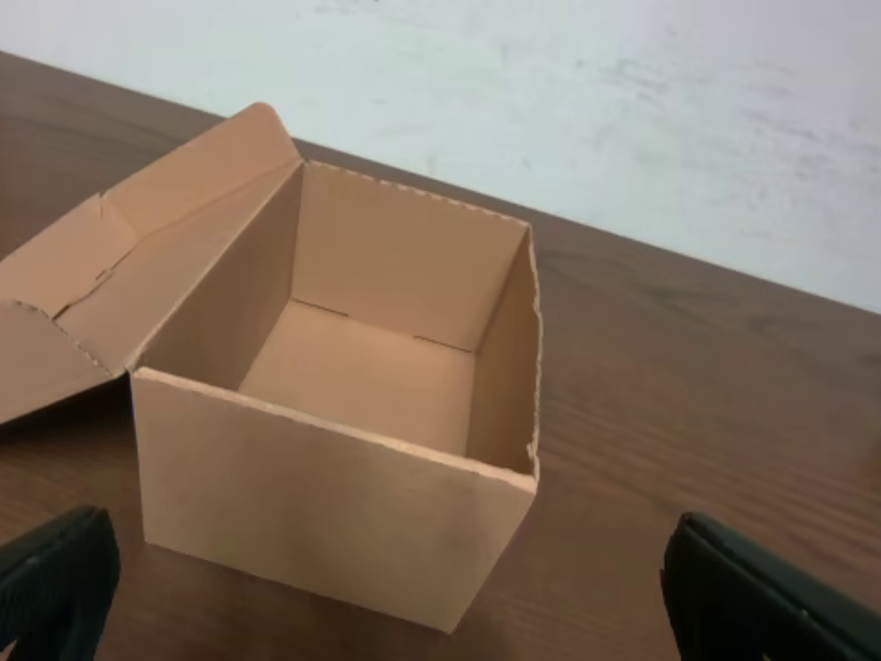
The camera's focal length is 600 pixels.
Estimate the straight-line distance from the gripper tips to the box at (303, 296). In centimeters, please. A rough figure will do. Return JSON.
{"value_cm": 31}
